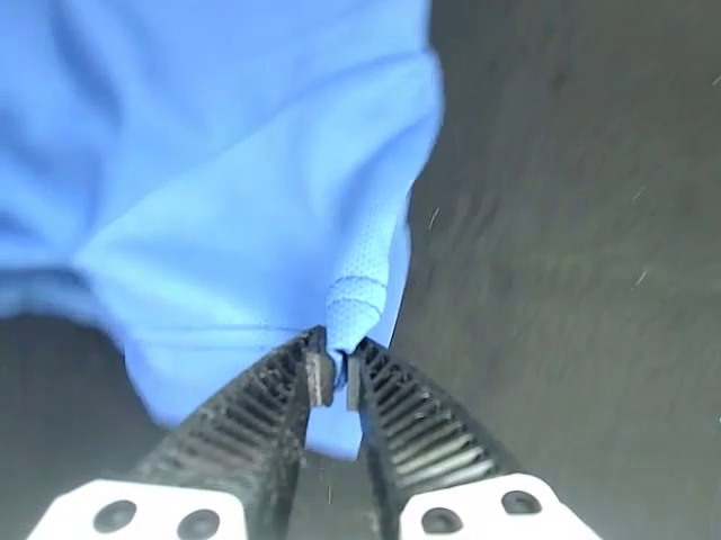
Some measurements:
the spot at (516,269) depth (from camera):
23.0 cm
camera depth of the spot at (86,324):
23.7 cm
viewer distance to the spot at (308,484):
26.2 cm
the spot at (461,367) depth value:
24.3 cm
viewer distance to the spot at (673,370):
24.4 cm
distance camera to the spot at (45,404):
24.9 cm
